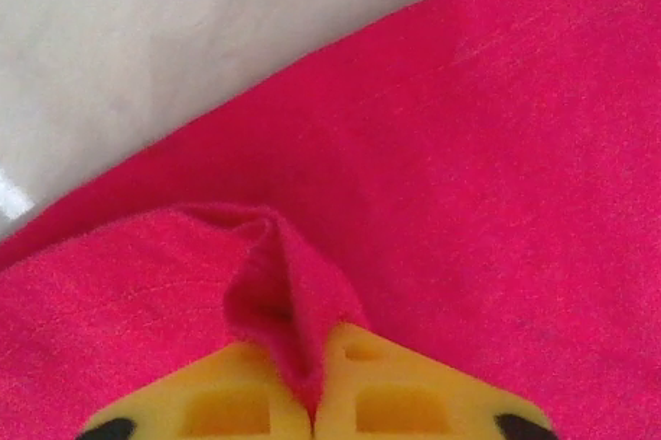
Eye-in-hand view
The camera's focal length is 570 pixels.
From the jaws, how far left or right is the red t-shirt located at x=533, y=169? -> 4.8 cm to the right
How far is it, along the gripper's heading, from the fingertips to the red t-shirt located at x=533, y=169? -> 3.9 cm
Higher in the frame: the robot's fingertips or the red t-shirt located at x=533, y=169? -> the red t-shirt located at x=533, y=169
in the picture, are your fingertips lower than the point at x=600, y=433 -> no
